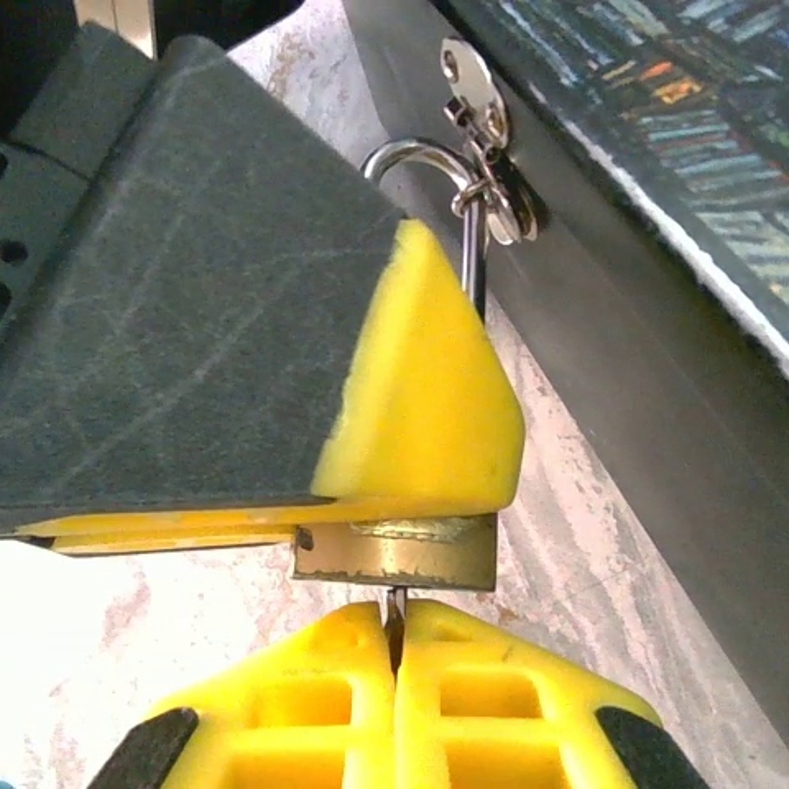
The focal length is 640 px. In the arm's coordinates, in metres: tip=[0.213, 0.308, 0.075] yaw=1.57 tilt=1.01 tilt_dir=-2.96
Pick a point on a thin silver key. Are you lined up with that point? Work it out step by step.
Thin silver key: pixel (395, 609)
Going straight down, the gripper lands at: (475, 684)
Gap right in the picture: about 0.002 m
Gap up in the picture: about 0.002 m
Picture right, in the arm's axes = (cos(yaw), sin(yaw)) = (cos(1.57), sin(1.57)) = (0.001, 1.000)
Picture up, in the arm's axes = (-sin(yaw), cos(yaw)) = (-1.000, 0.001)
Move = gap right * picture right + gap up * picture up = 0.002 * (0.001, 1.000) + 0.002 * (-1.000, 0.001) = (-0.002, 0.002) m
Goal = tip + move = (0.213, 0.308) + (-0.002, 0.002) = (0.211, 0.310) m
Length of the move = sqrt((-0.002)^2 + 0.002^2) = 0.003 m
Lined up (within 0.02 m)? 0.003 < 0.02, so yes
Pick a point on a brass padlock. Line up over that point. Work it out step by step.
Brass padlock: pixel (396, 553)
Going straight down, the gripper lands at: (475, 684)
Gap right in the picture: about 0.004 m
Gap up in the picture: about 0.009 m
Picture right, in the arm's axes = (cos(yaw), sin(yaw)) = (cos(1.57), sin(1.57)) = (0.001, 1.000)
Picture up, in the arm's axes = (-sin(yaw), cos(yaw)) = (-1.000, 0.001)
Move = gap right * picture right + gap up * picture up = 0.004 * (0.001, 1.000) + 0.009 * (-1.000, 0.001) = (-0.009, 0.004) m
Goal = tip + move = (0.213, 0.308) + (-0.009, 0.004) = (0.204, 0.312) m
Length of the move = sqrt((-0.009)^2 + 0.004^2) = 0.010 m
Lined up before moving (within 0.02 m)? 0.010 < 0.02, so yes
